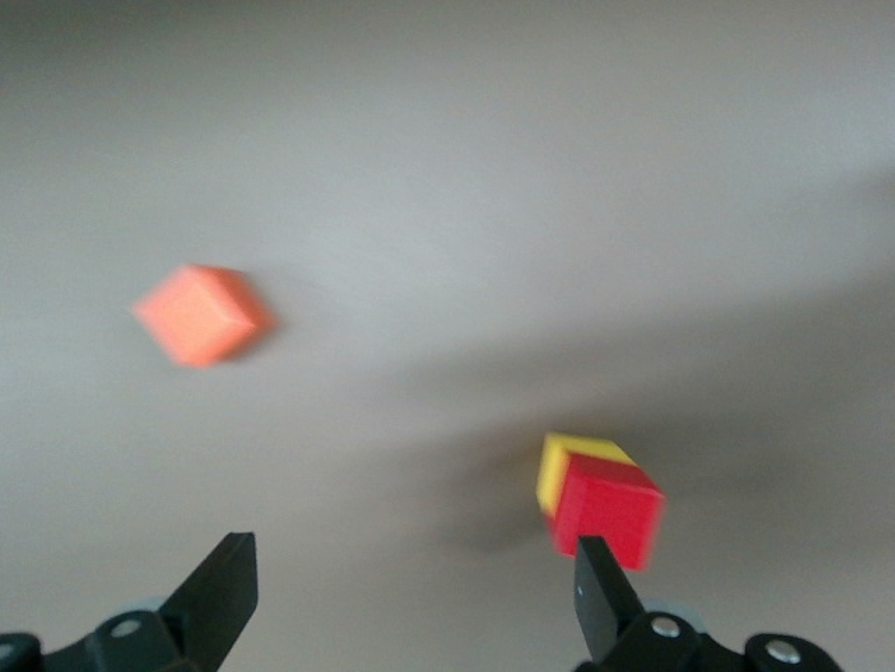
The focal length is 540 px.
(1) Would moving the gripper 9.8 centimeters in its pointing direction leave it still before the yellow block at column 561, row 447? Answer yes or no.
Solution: yes
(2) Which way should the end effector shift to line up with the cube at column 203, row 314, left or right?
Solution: left
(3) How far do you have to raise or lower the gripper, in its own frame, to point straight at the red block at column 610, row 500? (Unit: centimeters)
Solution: down by 3.6 centimeters
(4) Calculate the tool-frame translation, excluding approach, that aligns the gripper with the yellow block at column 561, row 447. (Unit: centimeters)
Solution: right by 8.3 centimeters and down by 2.5 centimeters
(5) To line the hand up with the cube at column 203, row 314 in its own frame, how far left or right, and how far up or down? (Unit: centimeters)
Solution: left by 14.8 centimeters and up by 6.4 centimeters
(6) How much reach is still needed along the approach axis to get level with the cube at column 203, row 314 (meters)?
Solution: about 0.185 meters
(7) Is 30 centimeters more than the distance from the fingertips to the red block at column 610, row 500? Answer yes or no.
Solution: yes
